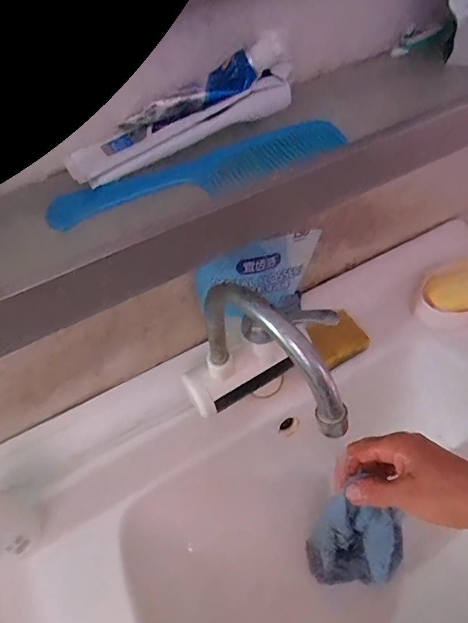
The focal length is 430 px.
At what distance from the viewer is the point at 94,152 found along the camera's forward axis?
0.311m

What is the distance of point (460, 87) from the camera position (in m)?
0.373

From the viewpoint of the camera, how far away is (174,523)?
0.497 metres

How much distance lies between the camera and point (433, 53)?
14.31 inches

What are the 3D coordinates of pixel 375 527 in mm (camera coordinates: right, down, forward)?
(151, 230, 463)

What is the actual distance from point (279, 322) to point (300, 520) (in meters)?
0.366

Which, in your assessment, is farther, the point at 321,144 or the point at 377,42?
the point at 377,42

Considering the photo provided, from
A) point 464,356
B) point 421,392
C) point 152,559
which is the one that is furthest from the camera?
point 421,392

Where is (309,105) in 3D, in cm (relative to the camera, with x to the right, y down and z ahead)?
(6.6, -18.0, 38.0)

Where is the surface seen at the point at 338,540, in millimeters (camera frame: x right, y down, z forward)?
(114, 251, 475)

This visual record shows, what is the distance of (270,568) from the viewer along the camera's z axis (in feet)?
1.727

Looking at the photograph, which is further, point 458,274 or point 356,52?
point 458,274

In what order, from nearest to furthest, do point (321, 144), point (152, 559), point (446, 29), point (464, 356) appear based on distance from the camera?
point (321, 144)
point (446, 29)
point (152, 559)
point (464, 356)

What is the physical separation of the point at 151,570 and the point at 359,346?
1.147ft

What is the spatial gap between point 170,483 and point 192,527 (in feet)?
0.182

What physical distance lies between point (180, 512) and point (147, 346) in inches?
7.77

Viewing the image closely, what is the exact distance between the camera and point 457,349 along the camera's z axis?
1.819 feet

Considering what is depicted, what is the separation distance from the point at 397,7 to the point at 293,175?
0.172 meters

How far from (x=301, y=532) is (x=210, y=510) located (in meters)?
0.123

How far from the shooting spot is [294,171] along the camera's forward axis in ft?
1.032

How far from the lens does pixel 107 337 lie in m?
0.483

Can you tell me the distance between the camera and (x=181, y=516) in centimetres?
50.4

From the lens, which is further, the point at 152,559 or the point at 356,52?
the point at 152,559
